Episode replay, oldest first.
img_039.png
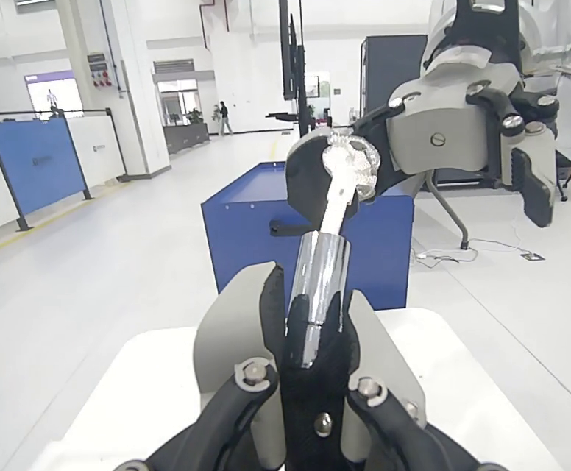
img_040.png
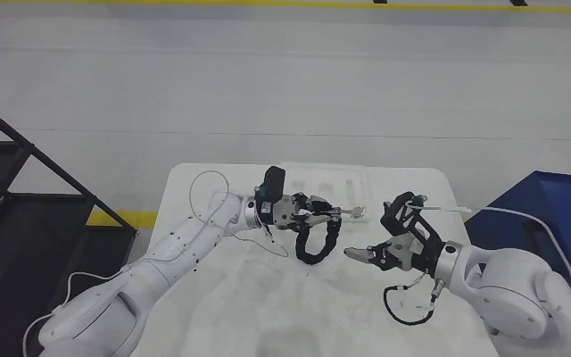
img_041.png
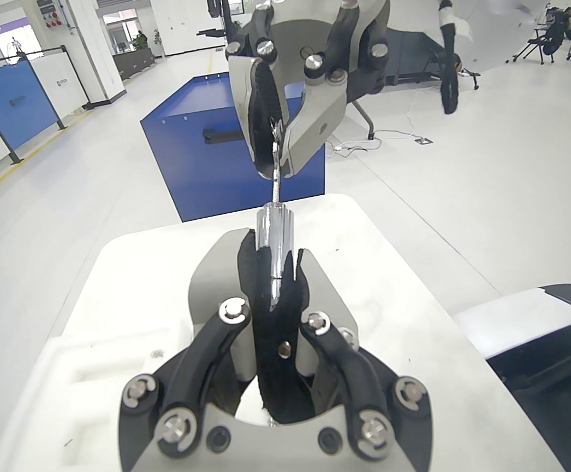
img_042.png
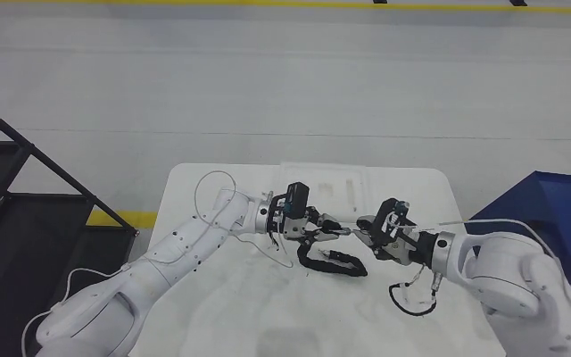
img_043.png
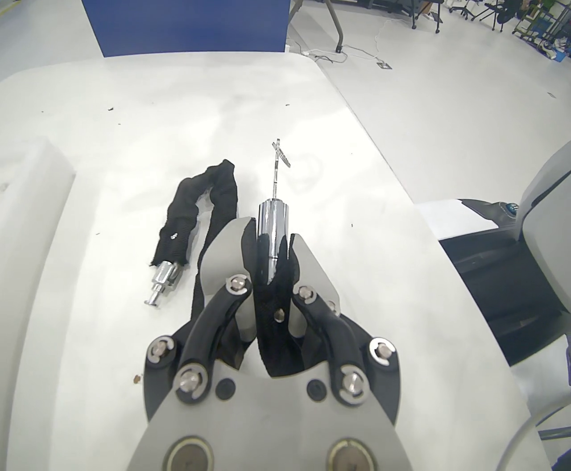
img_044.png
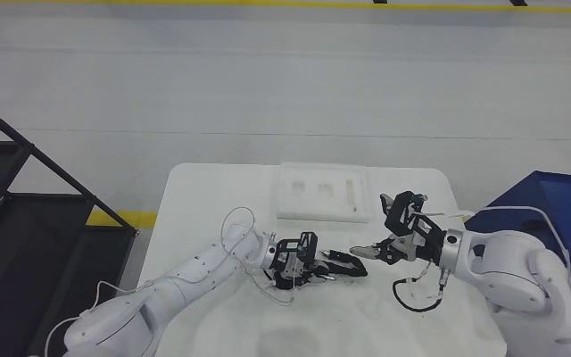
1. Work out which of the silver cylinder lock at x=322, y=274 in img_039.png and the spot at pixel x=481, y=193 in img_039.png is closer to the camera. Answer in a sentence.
Between the silver cylinder lock at x=322, y=274 in img_039.png and the spot at pixel x=481, y=193 in img_039.png, the one closer to the camera is the silver cylinder lock at x=322, y=274 in img_039.png.
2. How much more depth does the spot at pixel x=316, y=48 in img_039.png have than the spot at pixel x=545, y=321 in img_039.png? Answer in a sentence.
With the spot at pixel x=545, y=321 in img_039.png set to zero depth, the spot at pixel x=316, y=48 in img_039.png sits at 4.96 metres.
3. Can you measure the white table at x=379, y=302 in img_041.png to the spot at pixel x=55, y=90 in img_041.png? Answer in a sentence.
The estimated distance from the spot at pixel x=55, y=90 in img_041.png to the white table at x=379, y=302 in img_041.png is 5.91 metres.
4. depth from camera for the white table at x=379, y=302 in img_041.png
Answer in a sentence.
Along the camera's viewing axis, the white table at x=379, y=302 in img_041.png is 0.40 metres out.
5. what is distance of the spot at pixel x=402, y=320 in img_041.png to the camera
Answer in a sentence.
By my estimate, the spot at pixel x=402, y=320 in img_041.png is 0.37 metres from the camera.
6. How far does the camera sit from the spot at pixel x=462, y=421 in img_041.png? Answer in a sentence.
The z-distance from the camera to the spot at pixel x=462, y=421 in img_041.png is 0.26 metres.
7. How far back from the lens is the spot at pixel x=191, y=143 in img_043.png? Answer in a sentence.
The range from the camera to the spot at pixel x=191, y=143 in img_043.png is 0.26 metres.
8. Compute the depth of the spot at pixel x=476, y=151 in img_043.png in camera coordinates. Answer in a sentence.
Seen from the camera, the spot at pixel x=476, y=151 in img_043.png lies at a depth of 1.44 metres.
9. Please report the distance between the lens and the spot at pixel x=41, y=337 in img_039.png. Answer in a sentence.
The camera is separated from the spot at pixel x=41, y=337 in img_039.png by 1.83 metres.
